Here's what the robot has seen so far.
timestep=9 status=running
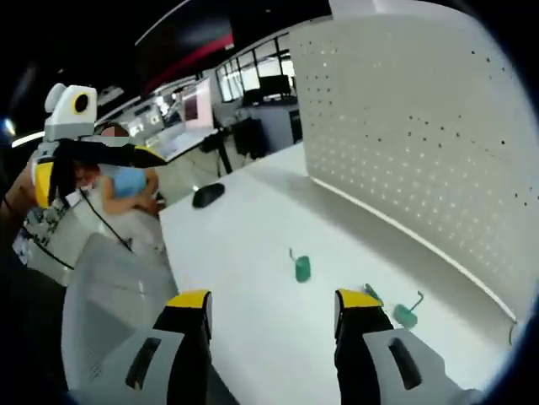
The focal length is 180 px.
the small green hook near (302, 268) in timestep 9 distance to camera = 10 inches
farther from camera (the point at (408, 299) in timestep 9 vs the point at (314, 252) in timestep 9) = The point at (314, 252) in timestep 9
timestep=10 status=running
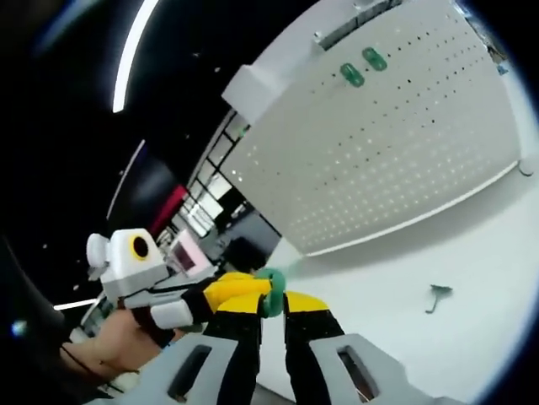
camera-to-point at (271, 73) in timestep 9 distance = 149 inches
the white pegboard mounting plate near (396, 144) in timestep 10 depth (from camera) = 9 inches
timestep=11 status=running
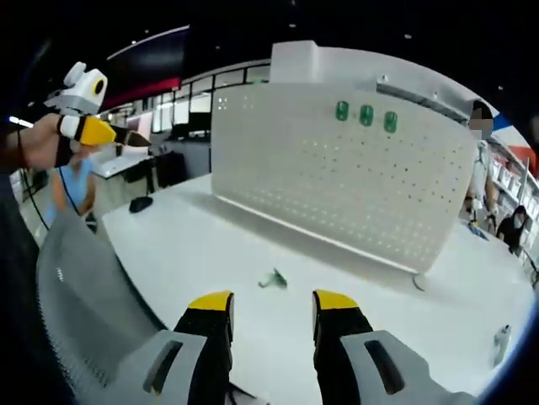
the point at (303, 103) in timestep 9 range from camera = 13 inches
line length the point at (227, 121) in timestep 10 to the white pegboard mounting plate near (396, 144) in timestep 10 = 163 inches
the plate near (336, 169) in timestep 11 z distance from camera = 14 inches
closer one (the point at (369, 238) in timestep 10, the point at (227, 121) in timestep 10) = The point at (369, 238) in timestep 10
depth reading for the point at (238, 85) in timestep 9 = 180 inches
